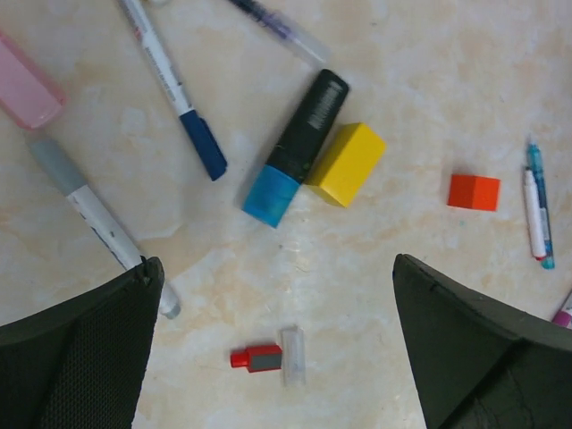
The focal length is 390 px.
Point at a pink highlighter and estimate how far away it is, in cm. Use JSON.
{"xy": [17, 85], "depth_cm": 18.7}
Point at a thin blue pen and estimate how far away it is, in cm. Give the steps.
Position in the image: (534, 151)
Opposite edges: (532, 140), (549, 269)
Apparent size = √((549 − 532)² + (269 − 140)²) = 130 px
Physical size ≈ 11.8 cm
Depth = focal length × physical size / apparent size = 390 × 11.8 / 130 = 35.4 cm
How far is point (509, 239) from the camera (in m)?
0.334
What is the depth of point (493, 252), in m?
0.329
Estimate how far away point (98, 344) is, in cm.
9.7
